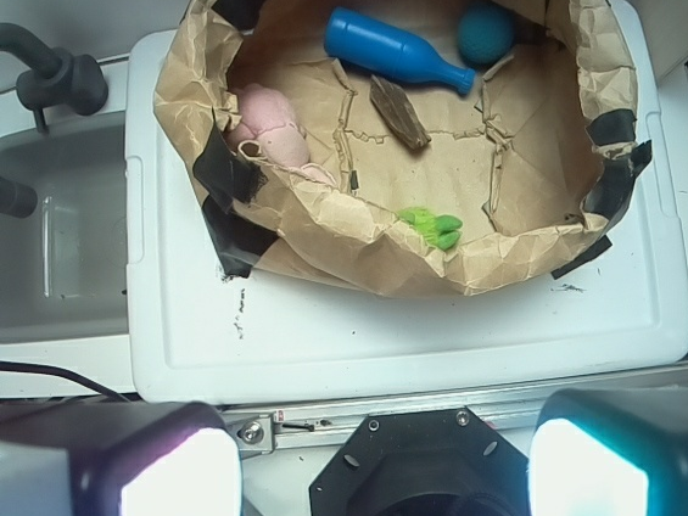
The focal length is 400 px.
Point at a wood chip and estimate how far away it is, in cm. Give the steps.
Pixel: (400, 112)
Endpoints: (383, 121), (411, 103)
Apparent size = sqrt((411 - 383)**2 + (121 - 103)**2) = 33 px
Real size ~ 2.5 cm
Distance = focal length * real size / apparent size = 400 * 2.5 / 33 = 30.3 cm
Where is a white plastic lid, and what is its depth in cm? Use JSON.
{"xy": [365, 338], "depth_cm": 28.8}
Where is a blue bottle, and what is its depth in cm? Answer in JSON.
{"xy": [392, 50], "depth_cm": 27.6}
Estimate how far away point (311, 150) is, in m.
0.300
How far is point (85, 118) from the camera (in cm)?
31.0
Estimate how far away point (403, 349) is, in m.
0.287
